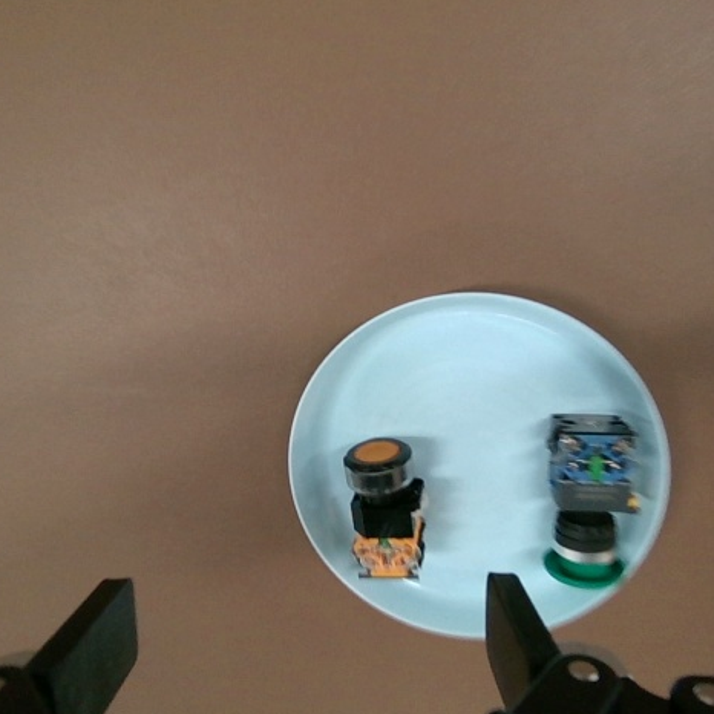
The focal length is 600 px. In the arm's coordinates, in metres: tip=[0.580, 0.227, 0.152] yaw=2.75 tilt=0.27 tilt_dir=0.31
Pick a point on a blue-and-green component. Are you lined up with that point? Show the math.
Blue-and-green component: pixel (590, 445)
Spot straight below the gripper: (394, 406)
Error right in the picture ≈ 0.093 m
Error up in the picture ≈ -0.006 m
Picture right, in the arm's axes = (cos(yaw), sin(yaw)) = (cos(2.75), sin(2.75)) = (-0.924, 0.382)
Picture up, in the arm's axes = (-sin(yaw), cos(yaw)) = (-0.382, -0.924)
Move = error right × picture right + error up × picture up = 0.093 × (-0.924, 0.382) + (-0.006) × (-0.382, -0.924) = (-0.084, 0.041) m
Target = tip + move = (0.580, 0.227) + (-0.084, 0.041) = (0.496, 0.268) m
Distance to move = √((-0.084)² + 0.041²) = 0.093 m
Lined up (within 0.02 m)? 0.093 ≥ 0.02, so no
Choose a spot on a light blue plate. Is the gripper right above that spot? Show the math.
Light blue plate: pixel (461, 376)
Spot straight below the gripper: (394, 406)
Error right in the picture ≈ 0.035 m
Error up in the picture ≈ 0.018 m
Picture right, in the arm's axes = (cos(yaw), sin(yaw)) = (cos(2.75), sin(2.75)) = (-0.924, 0.382)
Picture up, in the arm's axes = (-sin(yaw), cos(yaw)) = (-0.382, -0.924)
Move = error right × picture right + error up × picture up = 0.035 × (-0.924, 0.382) + 0.018 × (-0.382, -0.924) = (-0.039, -0.003) m
Target = tip + move = (0.580, 0.227) + (-0.039, -0.003) = (0.541, 0.224) m
Distance to move = √((-0.039)² + (-0.003)²) = 0.039 m
Lined up (within 0.02 m)? 0.039 ≥ 0.02, so no
